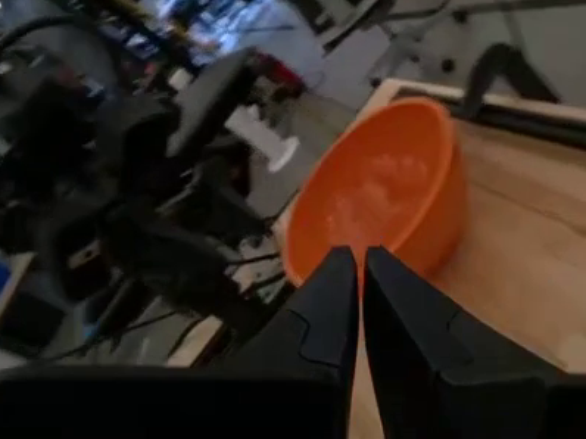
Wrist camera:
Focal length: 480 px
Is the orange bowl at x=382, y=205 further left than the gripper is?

Nope.

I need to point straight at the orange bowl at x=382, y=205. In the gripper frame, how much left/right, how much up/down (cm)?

Right 6.3 centimeters and down 15.5 centimeters.

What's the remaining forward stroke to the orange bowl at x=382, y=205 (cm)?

37.9 centimeters.

